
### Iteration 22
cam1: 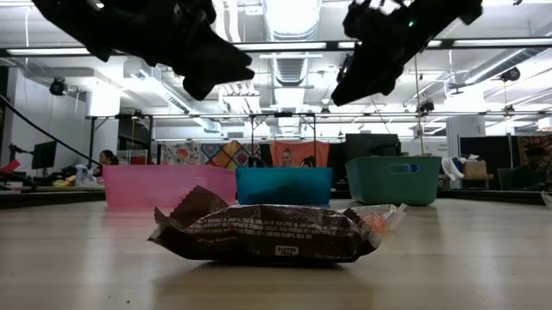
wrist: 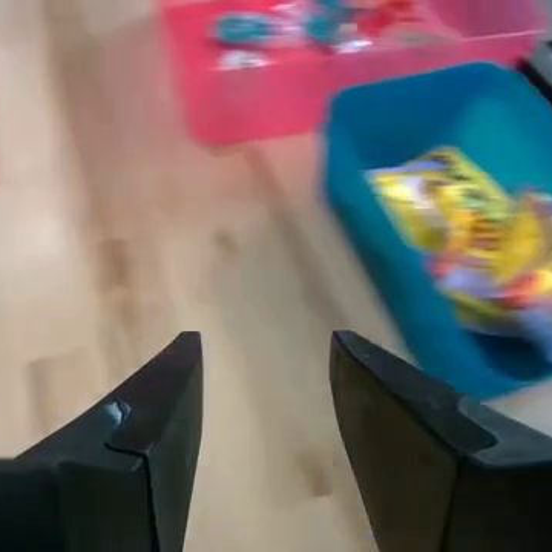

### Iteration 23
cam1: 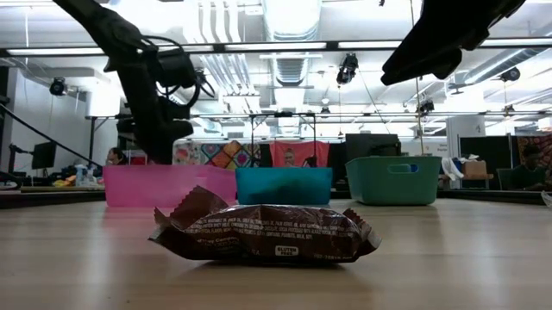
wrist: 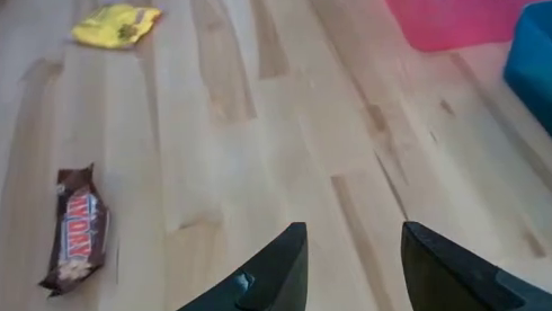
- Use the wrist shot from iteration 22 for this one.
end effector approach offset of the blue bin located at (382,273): 16.1 cm
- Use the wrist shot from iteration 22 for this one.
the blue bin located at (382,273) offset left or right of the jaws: right 7.1 cm
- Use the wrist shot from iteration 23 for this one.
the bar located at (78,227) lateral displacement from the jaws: left 18.2 cm
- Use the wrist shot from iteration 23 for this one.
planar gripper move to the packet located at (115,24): left 24.4 cm and up 7.4 cm
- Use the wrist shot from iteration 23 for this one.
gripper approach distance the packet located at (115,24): 33.4 cm
